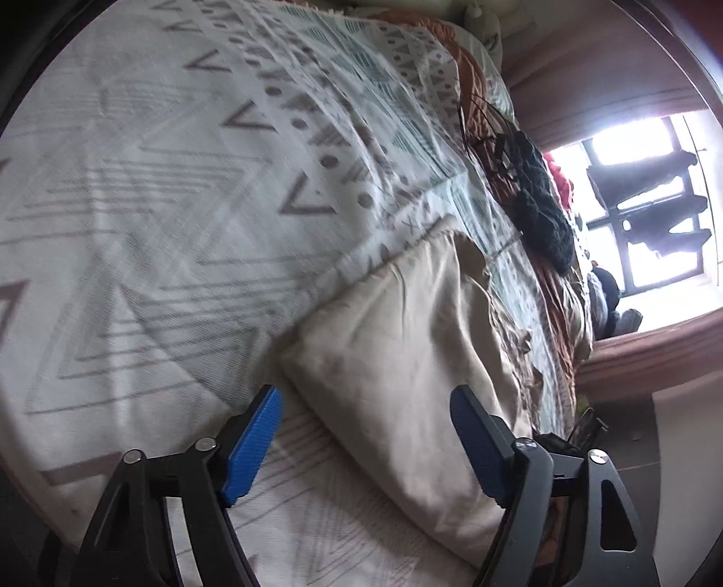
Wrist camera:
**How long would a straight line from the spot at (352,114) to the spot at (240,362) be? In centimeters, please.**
27.4 centimeters

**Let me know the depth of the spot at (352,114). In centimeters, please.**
24.4 centimeters

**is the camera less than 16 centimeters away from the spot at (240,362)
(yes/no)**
Yes

